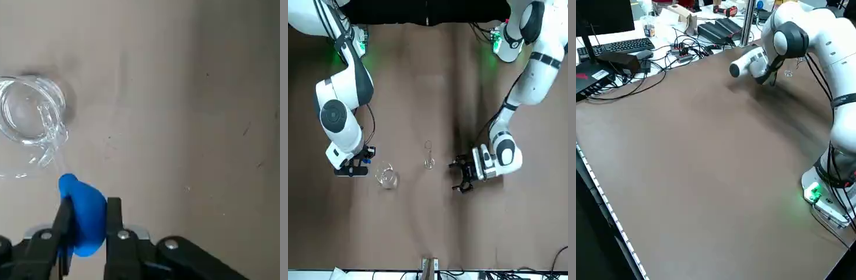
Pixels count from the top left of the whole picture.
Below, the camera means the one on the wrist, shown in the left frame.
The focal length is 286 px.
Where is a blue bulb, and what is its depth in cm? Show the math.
Pixel: (84, 216)
Endpoints: (80, 181), (90, 255)
Span in pixels = sqrt((90 - 80)^2 + (255 - 181)^2) = 75 px
Physical span: about 3.6 cm
Depth = focal length * physical span / span in pixels = 286 * 3.6 / 75 = 13.7 cm
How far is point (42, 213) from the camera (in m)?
0.391
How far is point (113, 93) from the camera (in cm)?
37.4
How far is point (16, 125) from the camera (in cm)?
36.5
